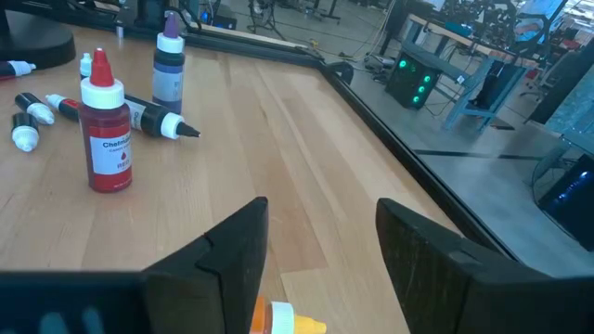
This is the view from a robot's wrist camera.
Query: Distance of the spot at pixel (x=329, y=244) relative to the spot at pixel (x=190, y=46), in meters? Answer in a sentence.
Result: In the real scene, the spot at pixel (x=190, y=46) and the spot at pixel (x=329, y=244) are separated by 0.513 m, point to point.
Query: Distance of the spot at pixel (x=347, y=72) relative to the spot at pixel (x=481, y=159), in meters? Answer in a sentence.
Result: In the real scene, the spot at pixel (x=481, y=159) and the spot at pixel (x=347, y=72) are separated by 2.764 m, point to point.
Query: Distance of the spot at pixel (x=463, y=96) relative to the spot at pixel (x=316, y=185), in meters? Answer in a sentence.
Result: In the real scene, the spot at pixel (x=316, y=185) and the spot at pixel (x=463, y=96) are separated by 3.326 m, point to point.
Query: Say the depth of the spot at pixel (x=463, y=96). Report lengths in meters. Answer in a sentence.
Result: The spot at pixel (x=463, y=96) is at a depth of 3.099 m.
